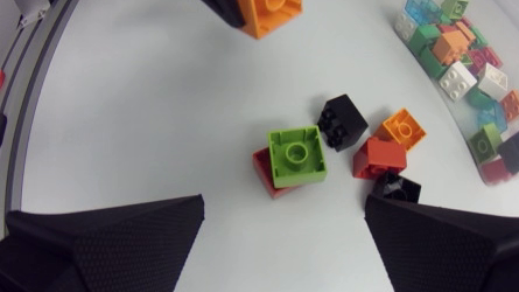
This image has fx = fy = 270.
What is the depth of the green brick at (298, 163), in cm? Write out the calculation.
True size: about 3.5 cm
Edge pixels: (293, 129), (301, 183)
Apparent size = sqrt((301 - 293)^2 + (183 - 129)^2) = 55 px
Depth = focal length * true size / apparent size = 270 * 3.5 / 55 = 17.2 cm
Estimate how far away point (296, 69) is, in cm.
24.7
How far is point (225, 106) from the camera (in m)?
0.220
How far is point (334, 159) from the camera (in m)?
0.208
